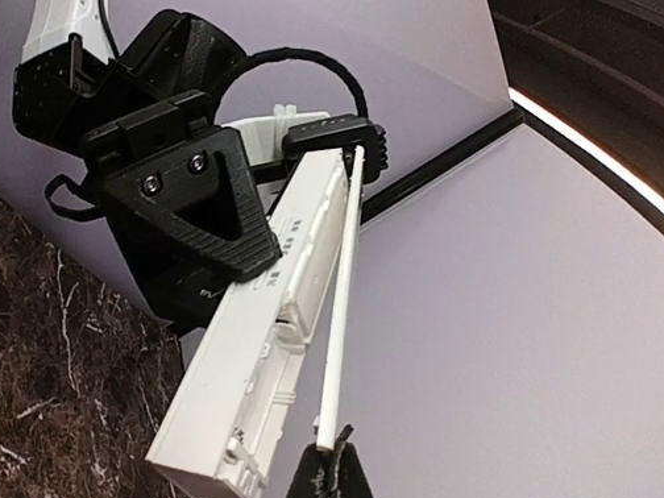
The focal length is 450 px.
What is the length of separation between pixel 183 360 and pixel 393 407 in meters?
0.501

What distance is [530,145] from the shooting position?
0.905 meters

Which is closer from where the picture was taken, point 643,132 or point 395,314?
point 395,314

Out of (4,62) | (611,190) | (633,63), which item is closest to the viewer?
(4,62)

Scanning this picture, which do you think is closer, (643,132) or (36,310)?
(36,310)

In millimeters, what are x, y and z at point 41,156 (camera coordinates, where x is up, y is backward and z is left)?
(156, -654, 499)

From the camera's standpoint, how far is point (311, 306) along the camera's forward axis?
0.147m

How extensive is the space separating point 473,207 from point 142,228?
31.70 inches

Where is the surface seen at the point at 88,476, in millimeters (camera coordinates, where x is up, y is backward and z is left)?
(-310, -498, 326)

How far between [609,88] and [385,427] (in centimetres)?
292.6

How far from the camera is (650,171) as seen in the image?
7.132ft

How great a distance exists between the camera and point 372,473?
0.654 m

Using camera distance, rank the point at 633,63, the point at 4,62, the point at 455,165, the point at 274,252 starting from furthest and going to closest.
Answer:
the point at 633,63 → the point at 455,165 → the point at 4,62 → the point at 274,252

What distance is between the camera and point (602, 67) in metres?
2.476

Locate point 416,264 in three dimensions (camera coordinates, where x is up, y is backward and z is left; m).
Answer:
(-0.029, -0.859, -0.163)

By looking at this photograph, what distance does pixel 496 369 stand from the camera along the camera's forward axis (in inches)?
26.45

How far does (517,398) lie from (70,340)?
0.702m

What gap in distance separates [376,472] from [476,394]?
199 mm

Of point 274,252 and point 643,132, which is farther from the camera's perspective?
point 643,132

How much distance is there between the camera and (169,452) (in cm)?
9.5

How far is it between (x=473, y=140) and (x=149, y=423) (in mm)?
868

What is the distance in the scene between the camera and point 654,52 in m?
2.102

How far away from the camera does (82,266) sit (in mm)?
765
